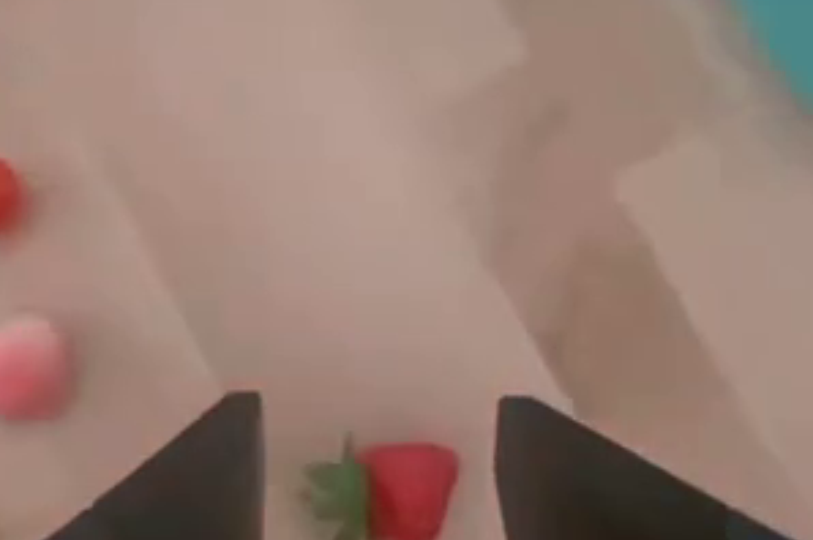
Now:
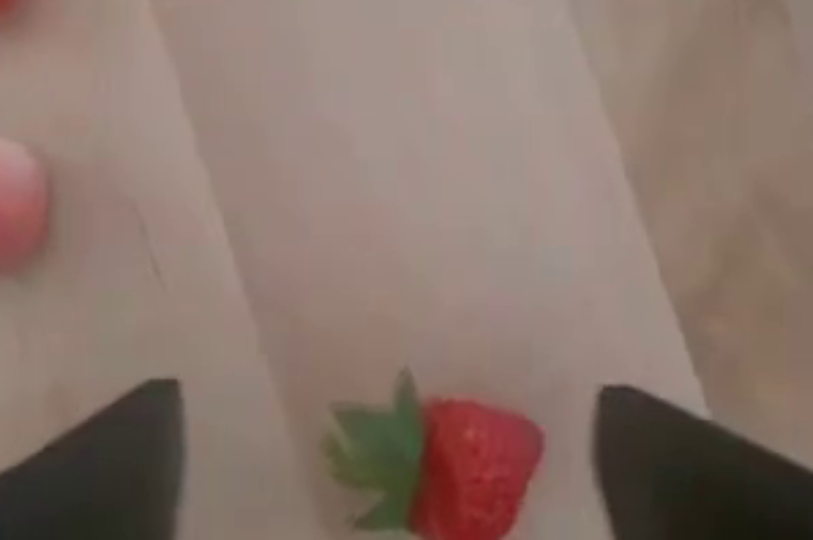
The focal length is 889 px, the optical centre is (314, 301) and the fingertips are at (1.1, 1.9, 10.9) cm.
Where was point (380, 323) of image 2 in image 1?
[327, 400]
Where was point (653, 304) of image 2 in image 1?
[520, 347]
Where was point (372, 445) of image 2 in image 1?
[333, 489]
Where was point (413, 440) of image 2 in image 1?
[360, 480]
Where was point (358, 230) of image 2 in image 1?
[298, 335]
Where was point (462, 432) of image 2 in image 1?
[394, 468]
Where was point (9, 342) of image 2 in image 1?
[61, 465]
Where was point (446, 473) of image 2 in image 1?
[388, 498]
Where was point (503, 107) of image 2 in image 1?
[385, 226]
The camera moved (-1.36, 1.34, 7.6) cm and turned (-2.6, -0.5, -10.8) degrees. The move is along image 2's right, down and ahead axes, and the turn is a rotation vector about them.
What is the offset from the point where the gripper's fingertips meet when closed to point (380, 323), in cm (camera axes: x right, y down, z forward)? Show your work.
Same point in image 1: (327, 400)
Lens distortion: small
With the camera's turn undone = (327, 400) rotated by (2.6, 0.5, 10.8) degrees = (320, 361)
Parallax in x = 320 − 380 = -60 px
Pixels from centre = 320 − 314 = 6 px
Depth = (focal length × move right − pixels from centre × move ahead) / parallax = (889 × (-1.36) − 6 × 7.6) / (-60) = (-1209.04 − 45.6) / (-60) = -1254.64 / (-60) = 20.9 cm
Right of the camera = (x − centre x) × depth / focal length = (380 − 314) × 20.9 / 889 = 1.6 cm
Down from the camera = (y − centre y) × depth / focal length = (323 − 301) × 20.9 / 889 = 0.5 cm
Offset = (right, down, depth) − fingertips = (1.6, 0.5, 20.9) − (1.1, 1.9, 10.9) = (0.5, -1.4, 10.0) cm
Between the fingers? no
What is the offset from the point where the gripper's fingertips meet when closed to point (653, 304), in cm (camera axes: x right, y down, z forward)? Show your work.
Same point in image 1: (520, 347)
Lens distortion: small
With the camera's turn undone = (520, 347) rotated by (2.6, 0.5, 10.8) degrees = (519, 345)
Parallax in x = 519 − 653 = -134 px
Pixels from centre = 519 − 314 = 205 px
Depth = (focal length × move right − pixels from centre × move ahead) / parallax = (889 × (-1.36) − 205 × 7.6) / (-134) = (-1209.04 − 1558) / (-134) = -2767.04 / (-134) = 20.6 cm
Right of the camera = (x − centre x) × depth / focal length = (653 − 314) × 20.6 / 889 = 7.9 cm
Down from the camera = (y − centre y) × depth / focal length = (304 − 301) × 20.6 / 889 = 0.1 cm
Offset = (right, down, depth) − fingertips = (7.9, 0.1, 20.6) − (1.1, 1.9, 10.9) = (6.8, -1.8, 9.7) cm
Between the fingers? no
